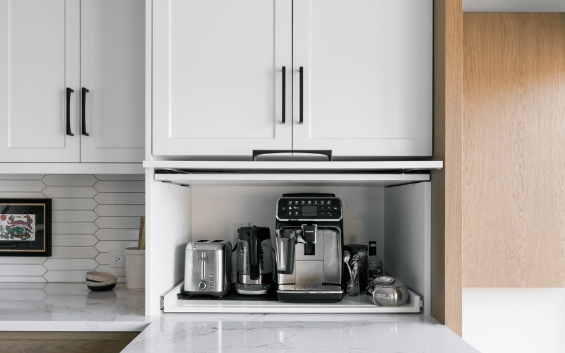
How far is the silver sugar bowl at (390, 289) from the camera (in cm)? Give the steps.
Edge pixels: (366, 292), (409, 292)
True size ≈ 15.3 cm
Size in pixels = 409 - 366 = 43 px
Focal length ≈ 360 px
Depth = focal length · true size / size in pixels = 360 · 15.3 / 43 = 128.1 cm
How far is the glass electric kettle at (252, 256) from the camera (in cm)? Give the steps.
Edge pixels: (255, 225), (253, 295)
True size ≈ 28.0 cm
Size in pixels = √((255 - 253)² + (295 - 225)²) = 70 px
Depth = focal length · true size / size in pixels = 360 · 28.0 / 70 = 144.0 cm
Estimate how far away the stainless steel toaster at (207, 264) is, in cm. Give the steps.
Edge pixels: (207, 239), (207, 295)
True size ≈ 21.4 cm
Size in pixels = 295 - 239 = 56 px
Depth = focal length · true size / size in pixels = 360 · 21.4 / 56 = 137.6 cm
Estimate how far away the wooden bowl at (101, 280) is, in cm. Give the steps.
Edge pixels: (85, 280), (117, 282)
True size ≈ 14.3 cm
Size in pixels = √((117 - 85)² + (282 - 280)²) = 32 px
Depth = focal length · true size / size in pixels = 360 · 14.3 / 32 = 160.9 cm
